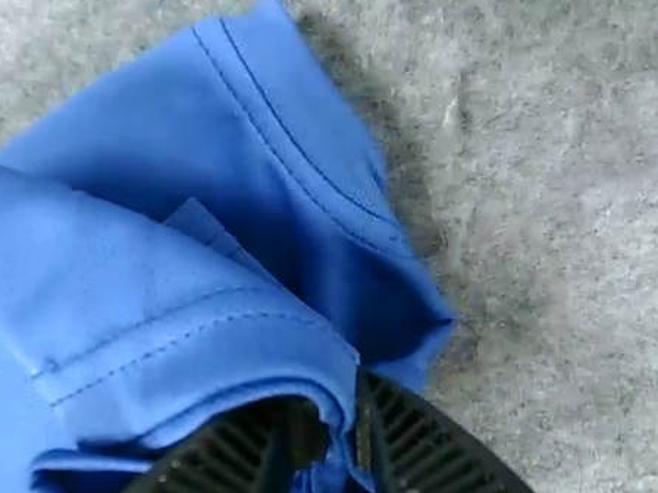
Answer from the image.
Operator: I'd like the distance from the camera to the surface at (143, 112). In centimetres, please.
Robot: Close to 17.1 cm.
Operator: Distance from camera to the surface at (622, 407): does it exceed 10 cm? (yes/no)
Robot: Yes
Operator: So how much further back is the surface at (420, 109) than the surface at (300, 335), then in centimetres?
Robot: My estimate is 7.3 cm.
Operator: How far away does the surface at (629, 283) sit from the point where this was shot in centimetres?
Robot: It's roughly 20.8 cm from the lens.
Operator: Which is further off, the surface at (193, 462) or the surface at (626, 66)?
Robot: The farther one is the surface at (626, 66).
